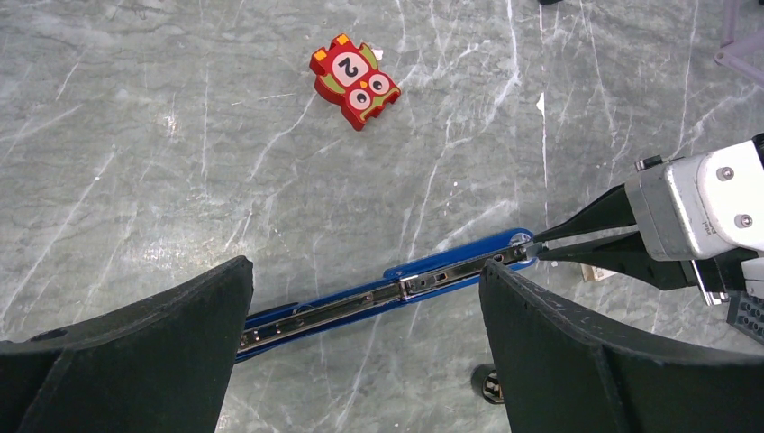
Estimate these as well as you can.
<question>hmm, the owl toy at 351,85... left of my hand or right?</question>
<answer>Left.</answer>
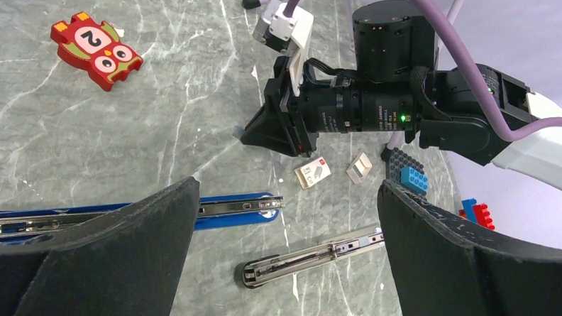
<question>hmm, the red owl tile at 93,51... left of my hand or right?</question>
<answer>Left.</answer>
